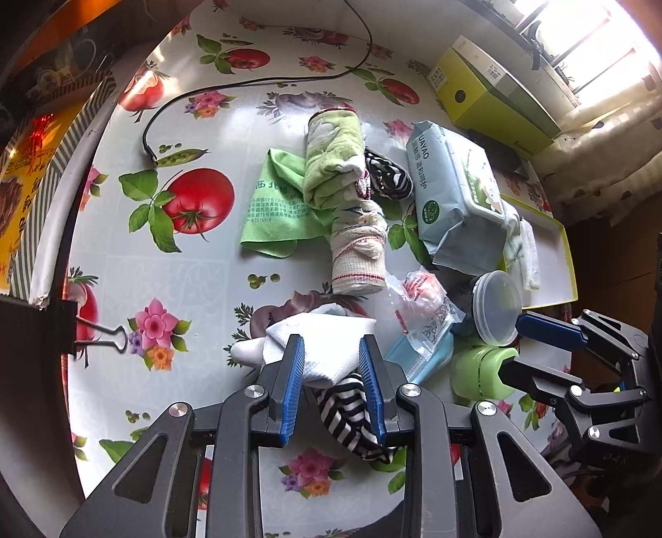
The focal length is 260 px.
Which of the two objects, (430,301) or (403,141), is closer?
(430,301)

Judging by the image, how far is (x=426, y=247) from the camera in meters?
0.237

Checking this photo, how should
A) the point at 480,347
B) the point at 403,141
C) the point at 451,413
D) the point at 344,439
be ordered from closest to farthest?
the point at 451,413 → the point at 344,439 → the point at 480,347 → the point at 403,141

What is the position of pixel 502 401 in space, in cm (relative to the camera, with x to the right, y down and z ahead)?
(22.6, 16.1, 24.7)

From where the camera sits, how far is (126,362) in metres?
0.153

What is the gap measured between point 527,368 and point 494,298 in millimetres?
108

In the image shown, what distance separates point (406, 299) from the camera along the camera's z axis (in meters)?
0.177

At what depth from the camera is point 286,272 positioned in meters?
0.208

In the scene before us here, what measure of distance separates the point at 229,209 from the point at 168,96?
19.3cm

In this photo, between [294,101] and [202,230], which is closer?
[202,230]

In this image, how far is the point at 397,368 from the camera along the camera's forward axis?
9.6 cm

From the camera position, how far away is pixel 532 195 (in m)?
0.380

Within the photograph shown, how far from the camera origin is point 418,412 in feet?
0.225

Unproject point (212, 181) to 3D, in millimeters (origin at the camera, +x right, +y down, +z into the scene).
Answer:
(-108, -88, 205)

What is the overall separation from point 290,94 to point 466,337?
34.4 centimetres

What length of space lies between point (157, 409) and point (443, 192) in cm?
32.0

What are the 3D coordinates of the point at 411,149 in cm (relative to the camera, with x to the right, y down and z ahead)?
(9.5, -15.0, 25.9)

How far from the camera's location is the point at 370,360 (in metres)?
0.102

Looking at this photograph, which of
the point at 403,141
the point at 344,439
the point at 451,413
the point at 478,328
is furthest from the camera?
the point at 403,141

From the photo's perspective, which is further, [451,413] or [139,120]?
[139,120]

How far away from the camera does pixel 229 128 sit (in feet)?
0.724

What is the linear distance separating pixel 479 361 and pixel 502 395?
0.042 m

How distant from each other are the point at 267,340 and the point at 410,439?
12.3 centimetres
